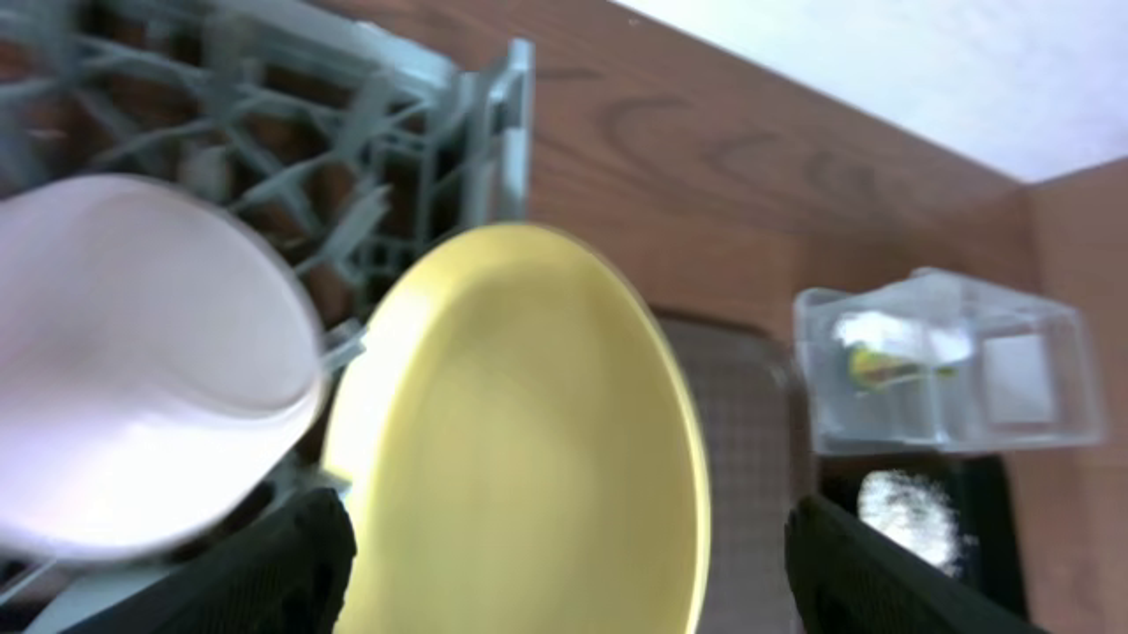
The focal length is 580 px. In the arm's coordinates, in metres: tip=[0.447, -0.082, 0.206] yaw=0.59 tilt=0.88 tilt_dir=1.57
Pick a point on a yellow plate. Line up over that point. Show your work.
Yellow plate: pixel (515, 449)
Where the gripper would land: (320, 477)
Offset right in the picture: about 0.049 m
Offset up in the picture: about 0.013 m
Picture right, in the arm's axes = (cos(yaw), sin(yaw)) = (cos(0.59), sin(0.59)) = (0.831, 0.556)
Picture up, in the arm's axes = (-sin(yaw), cos(yaw)) = (-0.556, 0.831)
Move = offset right * picture right + offset up * picture up = 0.049 * (0.831, 0.556) + 0.013 * (-0.556, 0.831) = (0.033, 0.038) m
Target = tip + move = (0.447, -0.082) + (0.033, 0.038) = (0.480, -0.044) m
Length of the move = sqrt(0.033^2 + 0.038^2) = 0.050 m
Lined up to begin with (within 0.02 m)? 0.050 >= 0.02, so no
